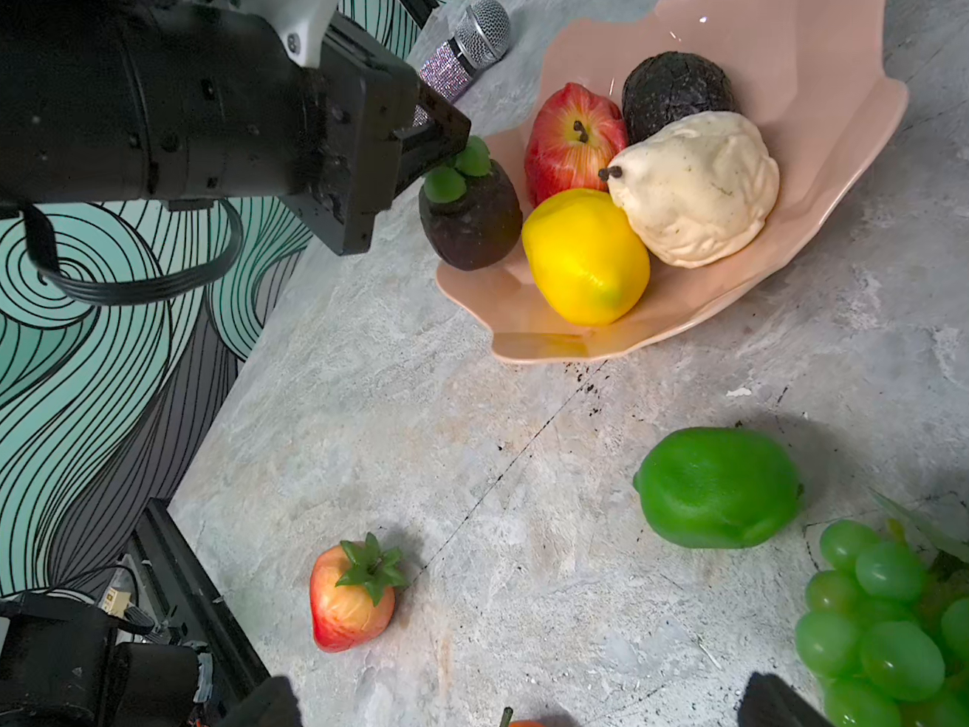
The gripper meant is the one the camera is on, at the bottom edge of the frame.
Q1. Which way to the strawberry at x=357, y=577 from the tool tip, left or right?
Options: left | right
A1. left

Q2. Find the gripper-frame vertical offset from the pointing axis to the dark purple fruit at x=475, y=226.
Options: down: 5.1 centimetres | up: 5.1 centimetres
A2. up: 5.1 centimetres

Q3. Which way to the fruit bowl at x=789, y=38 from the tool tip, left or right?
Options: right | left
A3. right

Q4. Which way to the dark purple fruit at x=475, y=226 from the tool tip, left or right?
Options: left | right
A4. left

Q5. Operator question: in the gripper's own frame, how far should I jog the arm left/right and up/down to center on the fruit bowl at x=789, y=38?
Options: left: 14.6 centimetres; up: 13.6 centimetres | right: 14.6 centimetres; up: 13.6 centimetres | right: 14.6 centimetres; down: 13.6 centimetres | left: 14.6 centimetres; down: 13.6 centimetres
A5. right: 14.6 centimetres; up: 13.6 centimetres

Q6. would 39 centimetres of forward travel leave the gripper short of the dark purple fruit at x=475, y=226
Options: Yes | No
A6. No

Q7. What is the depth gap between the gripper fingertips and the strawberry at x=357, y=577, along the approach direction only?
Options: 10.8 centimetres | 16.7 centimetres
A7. 16.7 centimetres

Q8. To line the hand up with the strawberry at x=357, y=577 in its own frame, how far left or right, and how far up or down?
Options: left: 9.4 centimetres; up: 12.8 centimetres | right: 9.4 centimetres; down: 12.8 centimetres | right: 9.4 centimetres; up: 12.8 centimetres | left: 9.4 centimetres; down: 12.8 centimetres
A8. left: 9.4 centimetres; down: 12.8 centimetres

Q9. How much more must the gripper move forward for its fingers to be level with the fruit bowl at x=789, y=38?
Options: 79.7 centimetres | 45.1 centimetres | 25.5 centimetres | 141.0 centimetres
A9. 25.5 centimetres

